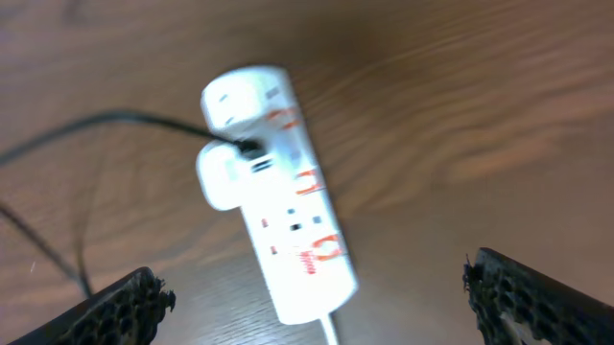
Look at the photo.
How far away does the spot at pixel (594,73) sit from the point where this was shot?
0.274 metres
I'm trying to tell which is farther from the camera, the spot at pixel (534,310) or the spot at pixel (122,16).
The spot at pixel (122,16)
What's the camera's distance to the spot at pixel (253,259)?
0.272 metres
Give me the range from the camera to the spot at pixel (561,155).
0.270 metres
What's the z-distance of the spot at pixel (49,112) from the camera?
0.289 metres
